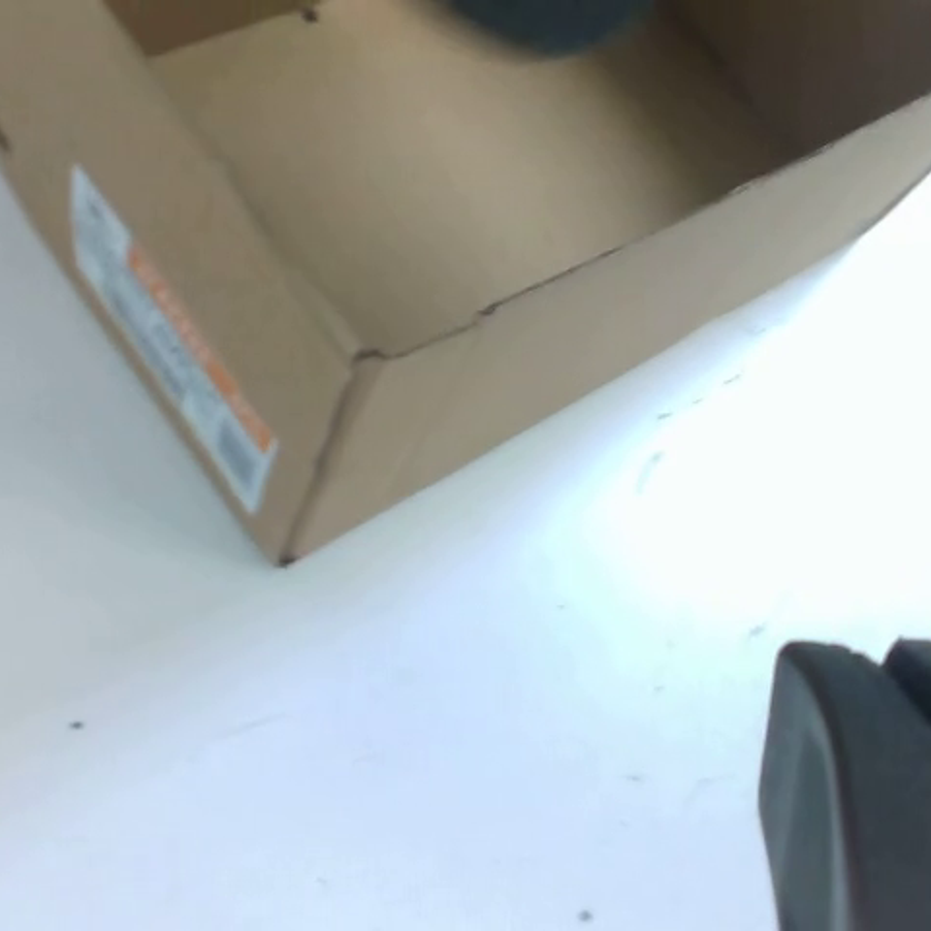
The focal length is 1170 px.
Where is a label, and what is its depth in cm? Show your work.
Position in the image: (167, 348)
Edge pixels: (70, 203), (267, 484)
Size in the image = sqrt((267 - 70)**2 + (484 - 203)**2) = 343 px
Actual size ~ 10.8 cm
Distance = focal length * actual size / size in the image = 1170 * 10.8 / 343 = 36.8 cm
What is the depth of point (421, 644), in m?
0.385
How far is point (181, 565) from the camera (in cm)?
37.7
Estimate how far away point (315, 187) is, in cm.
45.5
